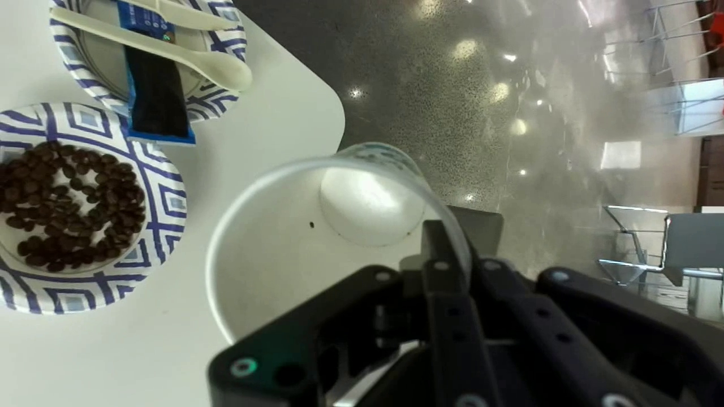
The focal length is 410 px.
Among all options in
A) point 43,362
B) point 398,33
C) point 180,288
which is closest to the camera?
point 43,362

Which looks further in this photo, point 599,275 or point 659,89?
point 659,89

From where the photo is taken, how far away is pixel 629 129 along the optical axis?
11.847 ft

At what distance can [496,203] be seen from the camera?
2.178 m

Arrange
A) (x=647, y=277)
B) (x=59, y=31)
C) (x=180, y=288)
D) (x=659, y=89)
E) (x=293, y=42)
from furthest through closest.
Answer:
1. (x=659, y=89)
2. (x=647, y=277)
3. (x=293, y=42)
4. (x=180, y=288)
5. (x=59, y=31)

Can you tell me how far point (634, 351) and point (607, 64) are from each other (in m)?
3.780

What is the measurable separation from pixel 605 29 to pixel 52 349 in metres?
3.810

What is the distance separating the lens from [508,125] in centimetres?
224.3

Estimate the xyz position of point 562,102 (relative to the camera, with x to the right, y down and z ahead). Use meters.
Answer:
(1.277, -0.667, 2.689)

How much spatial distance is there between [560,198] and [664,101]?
2661mm

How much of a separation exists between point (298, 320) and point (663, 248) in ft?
11.974

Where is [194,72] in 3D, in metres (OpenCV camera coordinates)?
(-0.149, -0.116, 0.363)

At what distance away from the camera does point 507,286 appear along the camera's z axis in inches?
4.54

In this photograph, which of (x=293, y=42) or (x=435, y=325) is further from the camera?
(x=293, y=42)

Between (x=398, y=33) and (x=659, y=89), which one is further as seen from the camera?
(x=659, y=89)

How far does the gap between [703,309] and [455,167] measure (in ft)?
9.950

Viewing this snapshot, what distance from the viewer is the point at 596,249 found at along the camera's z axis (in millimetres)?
3171

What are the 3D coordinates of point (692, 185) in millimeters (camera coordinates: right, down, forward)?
(4163, -253, 5295)

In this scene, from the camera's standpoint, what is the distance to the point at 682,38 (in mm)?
4432

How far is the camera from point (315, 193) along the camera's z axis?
0.210m

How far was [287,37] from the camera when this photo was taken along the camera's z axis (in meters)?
1.320

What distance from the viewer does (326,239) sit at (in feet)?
0.707

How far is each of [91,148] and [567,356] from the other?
36.8cm
